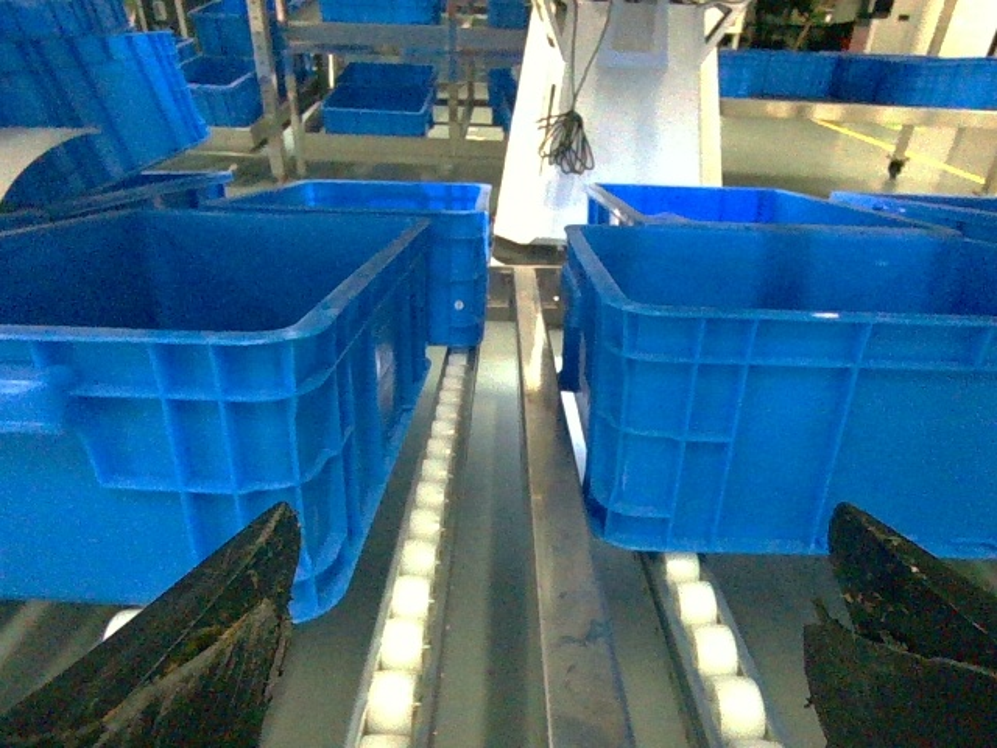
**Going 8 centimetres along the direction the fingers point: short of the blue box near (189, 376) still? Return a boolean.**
true

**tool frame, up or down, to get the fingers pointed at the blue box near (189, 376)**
down

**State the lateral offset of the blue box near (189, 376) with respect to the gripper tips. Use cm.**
14.8 centimetres to the left

